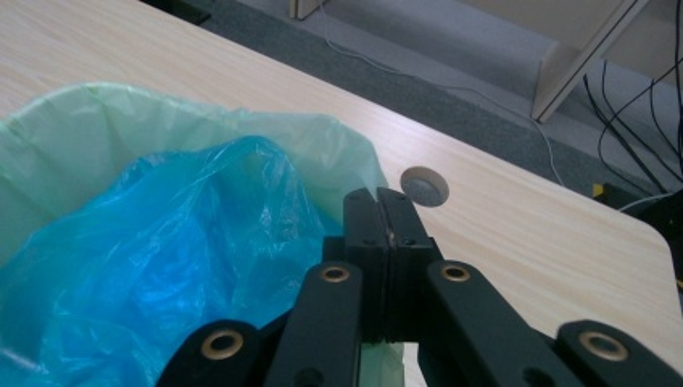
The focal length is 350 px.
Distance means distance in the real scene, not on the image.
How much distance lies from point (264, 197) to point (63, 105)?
9.2 centimetres

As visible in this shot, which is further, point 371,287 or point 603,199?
point 603,199

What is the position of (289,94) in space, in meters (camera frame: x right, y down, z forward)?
(-0.058, -0.110, 0.389)

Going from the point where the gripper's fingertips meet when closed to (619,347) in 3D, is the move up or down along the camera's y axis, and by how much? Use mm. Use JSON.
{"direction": "down", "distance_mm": 17}

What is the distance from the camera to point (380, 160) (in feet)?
1.161

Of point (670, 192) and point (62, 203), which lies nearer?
point (62, 203)

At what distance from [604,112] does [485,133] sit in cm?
71.0

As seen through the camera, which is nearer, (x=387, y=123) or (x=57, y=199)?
(x=57, y=199)

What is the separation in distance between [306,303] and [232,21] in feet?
5.663

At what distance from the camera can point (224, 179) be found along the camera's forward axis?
0.496ft

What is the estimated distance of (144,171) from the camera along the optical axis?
0.164 metres

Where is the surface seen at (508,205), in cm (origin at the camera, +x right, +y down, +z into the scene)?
(16.6, 1.2, 34.8)

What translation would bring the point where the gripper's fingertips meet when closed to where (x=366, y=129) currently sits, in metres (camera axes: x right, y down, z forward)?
(0.018, -0.075, 0.264)

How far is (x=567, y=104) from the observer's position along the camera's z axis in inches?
64.18

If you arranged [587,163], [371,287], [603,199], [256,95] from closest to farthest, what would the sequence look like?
[371,287] < [256,95] < [603,199] < [587,163]

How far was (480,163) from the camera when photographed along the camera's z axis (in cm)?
37.6

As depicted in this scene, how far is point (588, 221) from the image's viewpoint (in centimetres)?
35.3

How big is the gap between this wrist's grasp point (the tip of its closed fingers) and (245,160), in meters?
0.065

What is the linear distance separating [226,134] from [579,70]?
5.121 feet

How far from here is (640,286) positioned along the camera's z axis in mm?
317

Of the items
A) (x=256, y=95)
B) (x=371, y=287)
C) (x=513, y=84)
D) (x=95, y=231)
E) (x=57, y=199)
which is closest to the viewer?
(x=371, y=287)

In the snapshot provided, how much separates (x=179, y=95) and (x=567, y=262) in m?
0.411

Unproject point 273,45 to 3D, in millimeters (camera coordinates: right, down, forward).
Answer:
(-289, -626, 1483)

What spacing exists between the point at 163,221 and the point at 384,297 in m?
0.098

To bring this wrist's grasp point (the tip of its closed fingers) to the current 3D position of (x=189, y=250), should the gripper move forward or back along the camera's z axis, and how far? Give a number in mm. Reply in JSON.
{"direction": "forward", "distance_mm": 20}

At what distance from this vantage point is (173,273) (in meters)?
0.126

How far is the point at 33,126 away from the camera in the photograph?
0.136 meters
